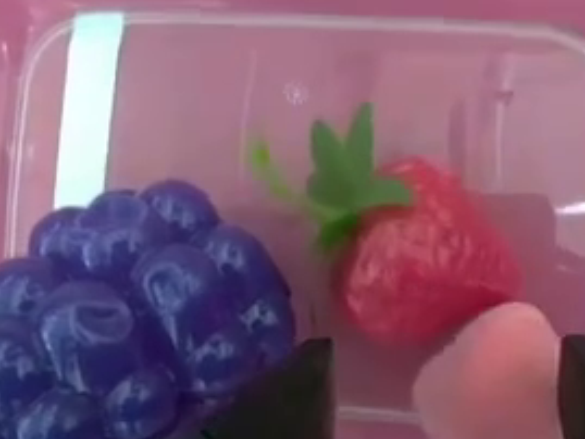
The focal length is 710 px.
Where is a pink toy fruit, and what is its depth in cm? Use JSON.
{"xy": [488, 381], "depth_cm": 11.7}
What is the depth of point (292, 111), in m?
0.15
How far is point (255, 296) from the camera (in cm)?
11.3
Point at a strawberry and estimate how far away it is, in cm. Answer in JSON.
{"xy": [425, 270], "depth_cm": 12.0}
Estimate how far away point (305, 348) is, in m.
0.10
